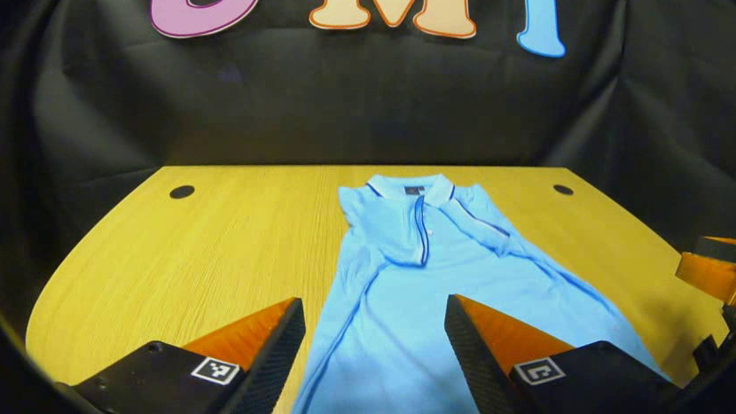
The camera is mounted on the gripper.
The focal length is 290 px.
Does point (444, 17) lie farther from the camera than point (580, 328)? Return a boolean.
true
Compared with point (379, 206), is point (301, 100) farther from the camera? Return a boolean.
true
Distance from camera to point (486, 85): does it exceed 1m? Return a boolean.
false
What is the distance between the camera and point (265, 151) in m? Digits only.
0.573
